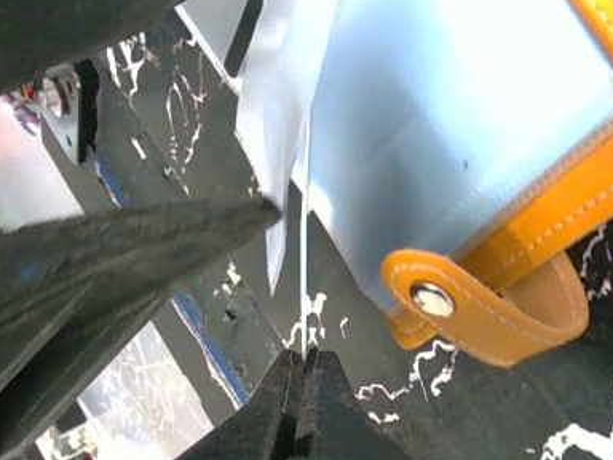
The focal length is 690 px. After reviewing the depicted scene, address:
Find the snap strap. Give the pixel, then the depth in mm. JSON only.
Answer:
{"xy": [495, 310], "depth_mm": 126}

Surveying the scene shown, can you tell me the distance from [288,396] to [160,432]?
390 millimetres

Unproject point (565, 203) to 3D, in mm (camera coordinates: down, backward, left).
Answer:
(-5, -124, -47)

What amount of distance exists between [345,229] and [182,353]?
206 millimetres

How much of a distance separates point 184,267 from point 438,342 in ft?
0.27

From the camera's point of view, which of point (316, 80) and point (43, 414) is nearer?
point (43, 414)

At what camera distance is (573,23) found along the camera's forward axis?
10.9 centimetres

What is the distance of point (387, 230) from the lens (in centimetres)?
16.2

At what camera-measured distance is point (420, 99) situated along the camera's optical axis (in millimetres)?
140

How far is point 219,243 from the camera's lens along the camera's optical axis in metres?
0.13

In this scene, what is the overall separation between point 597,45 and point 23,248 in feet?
0.31

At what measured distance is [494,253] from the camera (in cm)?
14.0

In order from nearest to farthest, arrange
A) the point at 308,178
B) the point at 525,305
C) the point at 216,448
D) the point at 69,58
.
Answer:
the point at 216,448 → the point at 525,305 → the point at 69,58 → the point at 308,178

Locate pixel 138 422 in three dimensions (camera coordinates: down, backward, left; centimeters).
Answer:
(14.5, -51.6, 12.6)

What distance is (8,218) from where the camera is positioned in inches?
23.98

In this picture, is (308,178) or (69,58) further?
(308,178)

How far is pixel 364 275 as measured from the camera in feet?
0.58

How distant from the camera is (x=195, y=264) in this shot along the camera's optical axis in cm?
13.2
